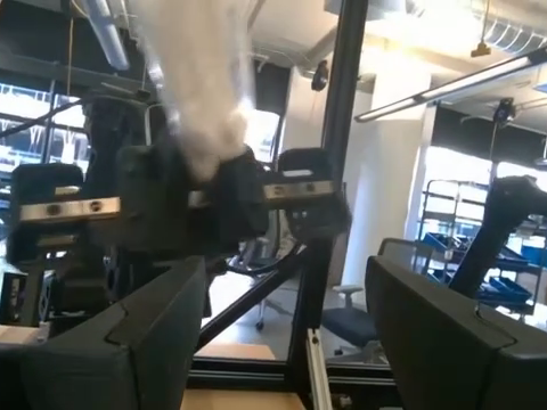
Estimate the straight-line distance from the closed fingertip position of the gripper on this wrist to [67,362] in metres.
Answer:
0.076

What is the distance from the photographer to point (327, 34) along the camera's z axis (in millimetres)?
3971

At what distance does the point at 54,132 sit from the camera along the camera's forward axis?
3.823 m

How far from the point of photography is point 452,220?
14.947 feet

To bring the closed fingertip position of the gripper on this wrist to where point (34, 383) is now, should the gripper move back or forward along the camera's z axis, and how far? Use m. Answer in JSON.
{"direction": "back", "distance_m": 0.076}

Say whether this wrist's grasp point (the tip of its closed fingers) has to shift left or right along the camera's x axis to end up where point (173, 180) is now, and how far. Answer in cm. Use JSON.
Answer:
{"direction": "left", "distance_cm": 5.5}

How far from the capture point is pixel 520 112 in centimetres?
480.8

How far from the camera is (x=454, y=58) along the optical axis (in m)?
3.977

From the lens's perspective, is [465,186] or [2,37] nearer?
[2,37]

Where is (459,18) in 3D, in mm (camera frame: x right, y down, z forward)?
(1422, -1425, 2868)

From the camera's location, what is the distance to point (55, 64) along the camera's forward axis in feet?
13.008

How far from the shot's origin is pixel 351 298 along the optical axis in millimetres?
3093

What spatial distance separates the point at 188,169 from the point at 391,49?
4287 millimetres

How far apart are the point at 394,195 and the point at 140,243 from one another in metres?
4.568

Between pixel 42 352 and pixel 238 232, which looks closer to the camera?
pixel 42 352

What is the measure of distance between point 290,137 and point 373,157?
1.045m

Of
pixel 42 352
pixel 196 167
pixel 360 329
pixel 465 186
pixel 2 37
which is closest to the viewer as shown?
pixel 42 352

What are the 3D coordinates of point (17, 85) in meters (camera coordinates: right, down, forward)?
(-2.793, -1.301, 3.889)

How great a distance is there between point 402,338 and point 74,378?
70 mm

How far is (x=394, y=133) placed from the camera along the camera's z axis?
14.795ft

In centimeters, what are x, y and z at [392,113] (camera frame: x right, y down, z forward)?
(136.2, -105.3, 429.4)

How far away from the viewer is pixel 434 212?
458.4 cm

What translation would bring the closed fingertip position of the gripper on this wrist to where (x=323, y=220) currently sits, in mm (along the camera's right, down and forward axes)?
(25, -10, 124)

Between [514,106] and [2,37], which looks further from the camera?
[514,106]

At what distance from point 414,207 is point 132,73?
143.88 inches

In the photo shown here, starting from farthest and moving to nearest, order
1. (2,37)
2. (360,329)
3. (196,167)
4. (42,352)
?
(2,37) > (360,329) > (196,167) > (42,352)

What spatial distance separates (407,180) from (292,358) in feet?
13.897
